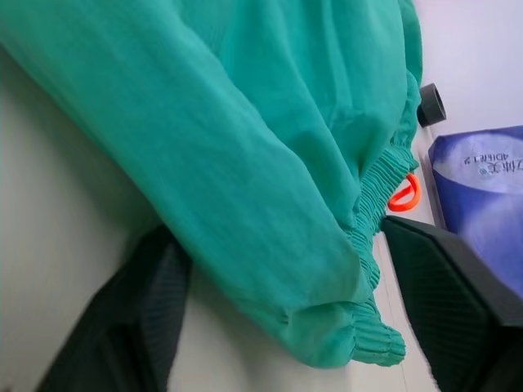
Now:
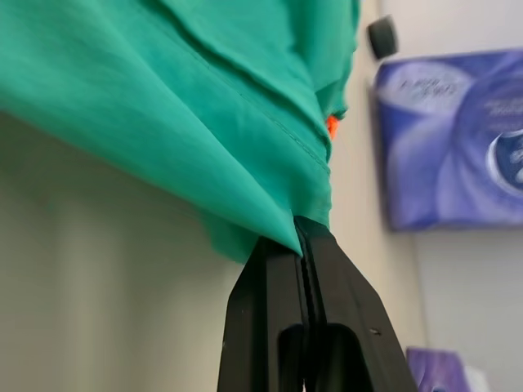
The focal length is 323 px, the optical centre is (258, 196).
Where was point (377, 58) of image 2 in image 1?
[423, 125]
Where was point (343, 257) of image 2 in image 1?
on the gripper
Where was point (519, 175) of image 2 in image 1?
out of view
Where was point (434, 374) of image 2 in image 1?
out of view
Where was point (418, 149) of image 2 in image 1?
[495, 233]
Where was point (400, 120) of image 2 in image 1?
[469, 200]
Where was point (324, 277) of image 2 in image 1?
on the gripper
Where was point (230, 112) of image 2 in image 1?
out of view
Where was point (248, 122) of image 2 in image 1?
out of view
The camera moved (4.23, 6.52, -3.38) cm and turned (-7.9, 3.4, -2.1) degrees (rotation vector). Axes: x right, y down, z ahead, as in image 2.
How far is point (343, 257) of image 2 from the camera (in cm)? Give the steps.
Match in image 1: it moves with the camera, so can't triangulate
Depth ~ 7.3 cm
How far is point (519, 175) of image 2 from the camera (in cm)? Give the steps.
Match in image 1: out of view, so can't triangulate
Depth ~ 41.2 cm
